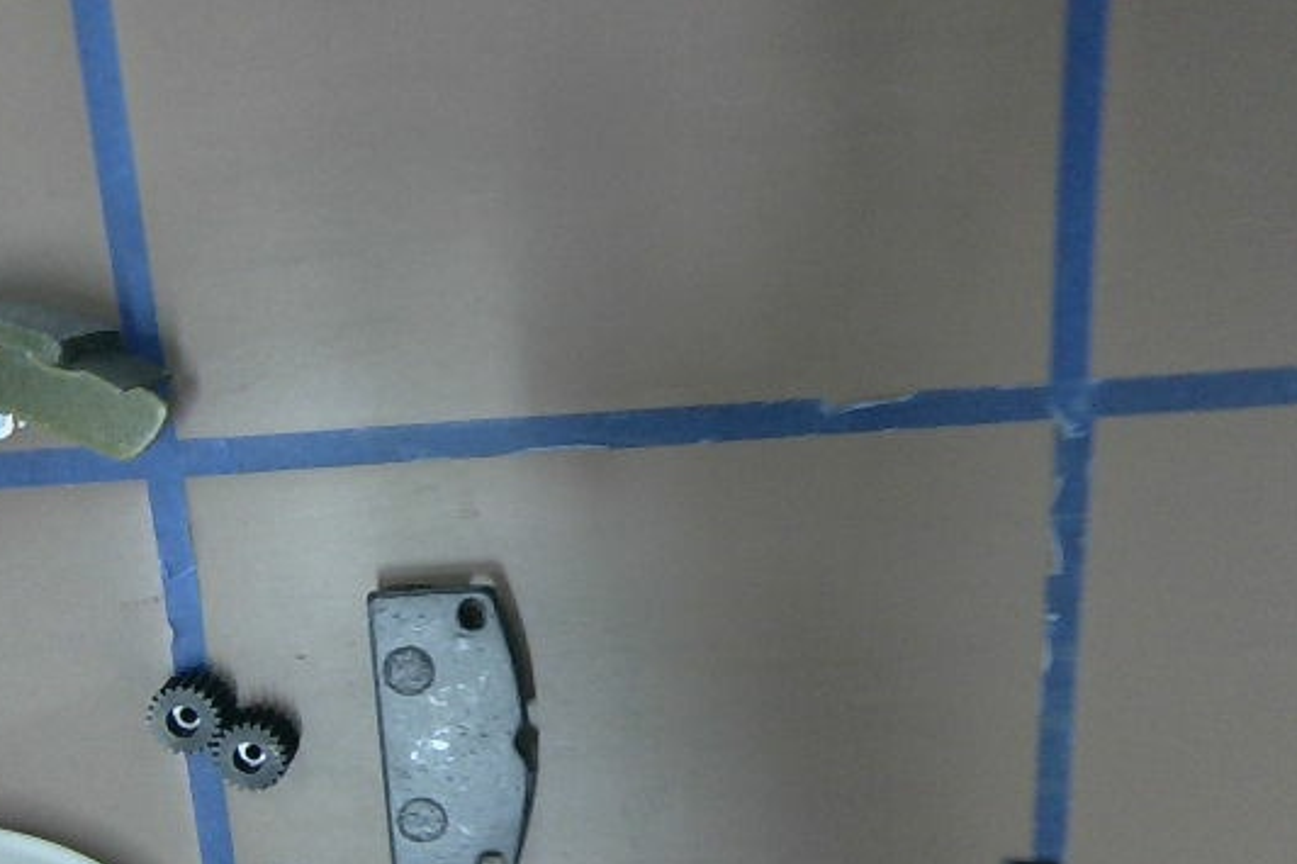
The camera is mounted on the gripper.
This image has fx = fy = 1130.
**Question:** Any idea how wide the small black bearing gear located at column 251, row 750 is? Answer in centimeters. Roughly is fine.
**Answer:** The width of the small black bearing gear located at column 251, row 750 is 2 cm.

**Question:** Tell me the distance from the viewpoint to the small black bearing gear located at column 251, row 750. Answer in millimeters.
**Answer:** In this image, the depth of the small black bearing gear located at column 251, row 750 is roughly 318 mm.

